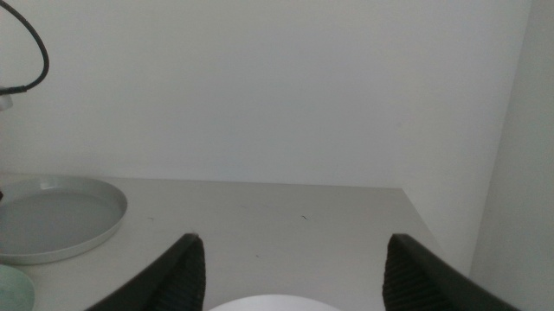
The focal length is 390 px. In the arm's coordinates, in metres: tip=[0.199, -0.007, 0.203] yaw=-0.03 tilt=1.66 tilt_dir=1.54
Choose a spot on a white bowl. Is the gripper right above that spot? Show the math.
White bowl: at (16, 284)
Where the gripper would land: below the picture
Gap right in the picture ≈ -0.259 m
Gap up in the picture ≈ 0.221 m
Picture right, in the arm's axes = (cos(yaw), sin(yaw)) = (cos(-0.03), sin(-0.03)) = (1.000, -0.030)
Picture up, in the arm's axes = (-sin(yaw), cos(yaw)) = (0.030, 1.000)
Move = gap right * picture right + gap up * picture up = -0.259 * (1.000, -0.030) + 0.221 * (0.030, 1.000) = (-0.252, 0.229) m
Target = tip + move = (0.199, -0.007) + (-0.252, 0.229) = (-0.053, 0.222) m
Length of the move = sqrt((-0.252)^2 + 0.229^2) = 0.341 m
Lined up (within 0.02 m)? 0.341 >= 0.02, so no
